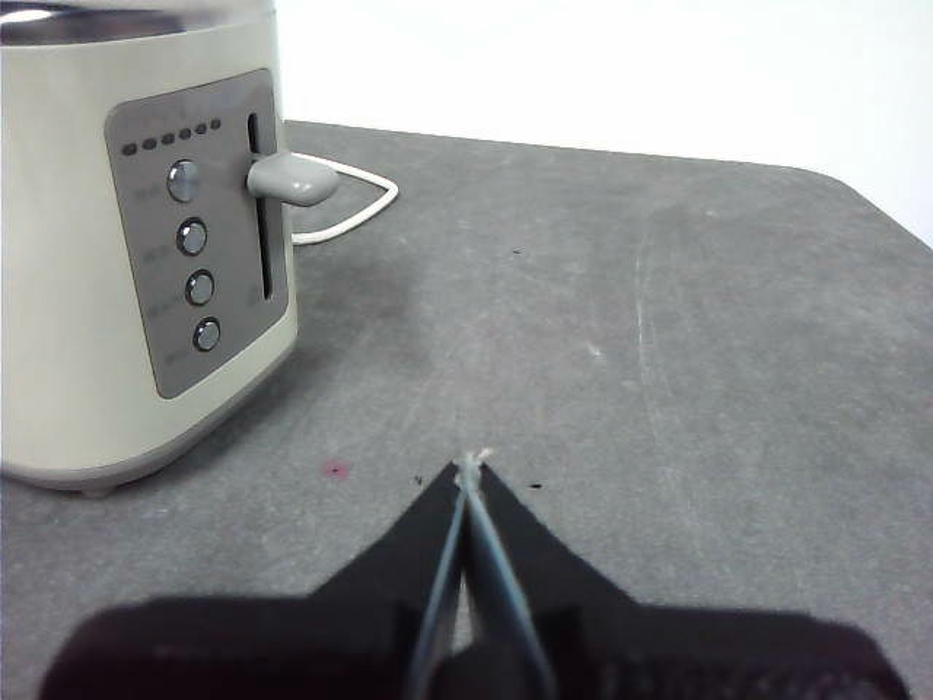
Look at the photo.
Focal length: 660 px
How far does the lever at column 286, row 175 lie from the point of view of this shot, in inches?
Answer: 9.9 in.
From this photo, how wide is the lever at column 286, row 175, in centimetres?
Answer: 3.2 cm.
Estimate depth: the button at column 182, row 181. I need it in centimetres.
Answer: 22.7 cm.
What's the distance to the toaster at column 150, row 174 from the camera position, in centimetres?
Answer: 21.4 cm.
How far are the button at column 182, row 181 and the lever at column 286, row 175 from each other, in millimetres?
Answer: 38 mm.
